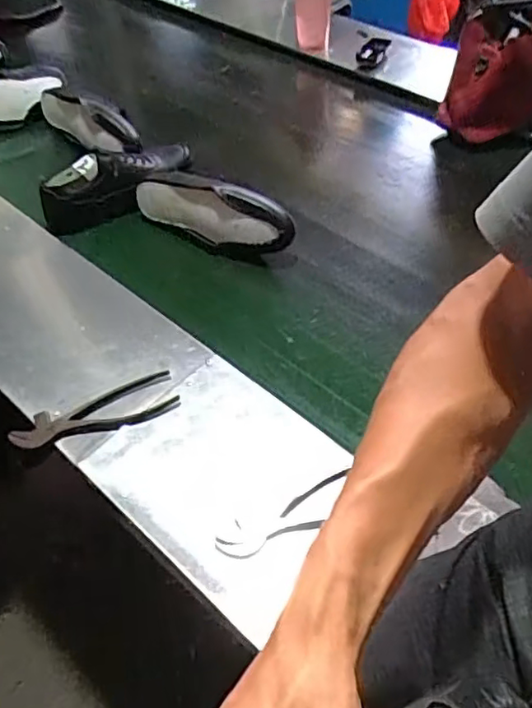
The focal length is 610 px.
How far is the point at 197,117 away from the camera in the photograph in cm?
121.9

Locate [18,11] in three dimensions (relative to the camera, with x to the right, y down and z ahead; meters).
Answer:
(-0.669, -0.927, 1.658)

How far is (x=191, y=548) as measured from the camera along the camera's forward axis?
0.63 m

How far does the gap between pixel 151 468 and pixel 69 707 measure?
33.76 inches

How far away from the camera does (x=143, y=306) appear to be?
88.3 cm

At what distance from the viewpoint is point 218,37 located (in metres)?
1.50

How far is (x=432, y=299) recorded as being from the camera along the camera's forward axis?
91.7cm

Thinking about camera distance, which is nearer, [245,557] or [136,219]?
[245,557]

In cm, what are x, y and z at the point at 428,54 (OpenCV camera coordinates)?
(38.4, -70.7, 142.1)

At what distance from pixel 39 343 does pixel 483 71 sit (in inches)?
36.90

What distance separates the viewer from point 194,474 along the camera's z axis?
69.7 centimetres

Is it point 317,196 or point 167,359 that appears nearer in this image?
point 167,359

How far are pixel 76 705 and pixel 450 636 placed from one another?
3.694 feet

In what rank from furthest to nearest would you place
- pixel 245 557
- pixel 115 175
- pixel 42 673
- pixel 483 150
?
pixel 42 673
pixel 483 150
pixel 115 175
pixel 245 557

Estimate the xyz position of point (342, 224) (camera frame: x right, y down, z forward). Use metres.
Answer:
(0.126, -0.215, 1.007)

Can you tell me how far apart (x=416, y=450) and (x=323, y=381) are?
48.0 cm

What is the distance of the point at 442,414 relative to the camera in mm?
339

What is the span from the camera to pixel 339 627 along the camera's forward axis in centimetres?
27.6

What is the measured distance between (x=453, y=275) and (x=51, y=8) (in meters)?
1.43

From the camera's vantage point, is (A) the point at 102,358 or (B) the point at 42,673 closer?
(A) the point at 102,358

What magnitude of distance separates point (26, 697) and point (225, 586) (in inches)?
34.94

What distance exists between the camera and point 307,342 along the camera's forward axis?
851mm

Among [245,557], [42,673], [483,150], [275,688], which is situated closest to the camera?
[275,688]
